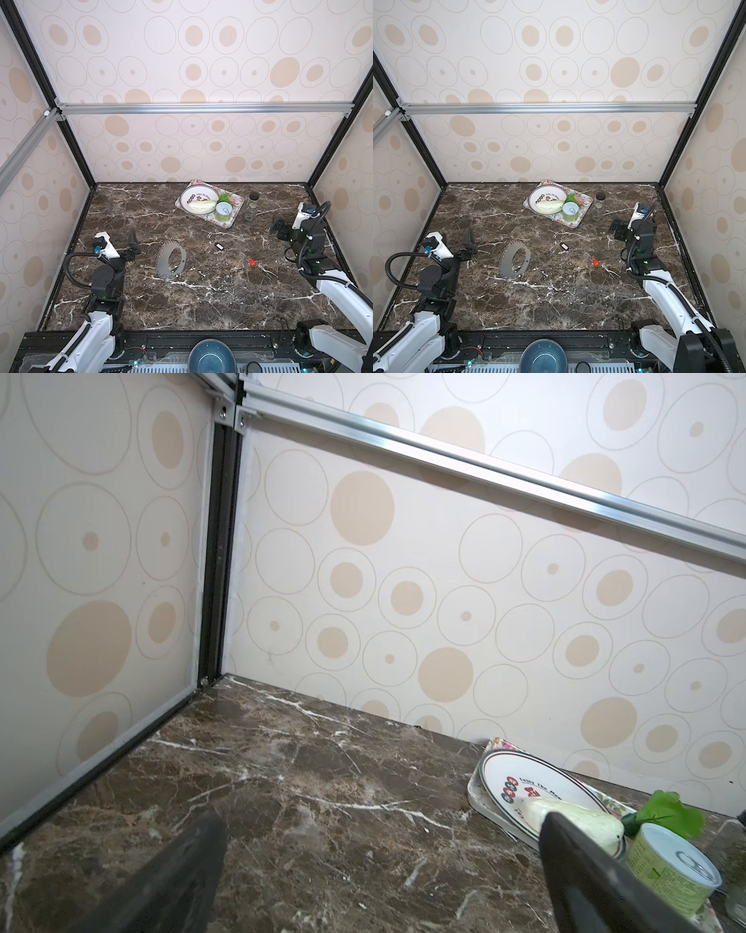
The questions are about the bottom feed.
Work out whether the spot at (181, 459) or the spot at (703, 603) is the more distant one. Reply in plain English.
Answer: I think the spot at (703, 603).
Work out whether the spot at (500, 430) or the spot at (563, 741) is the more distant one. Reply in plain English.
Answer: I think the spot at (563, 741).
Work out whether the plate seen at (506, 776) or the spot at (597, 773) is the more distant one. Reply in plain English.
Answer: I think the spot at (597, 773).
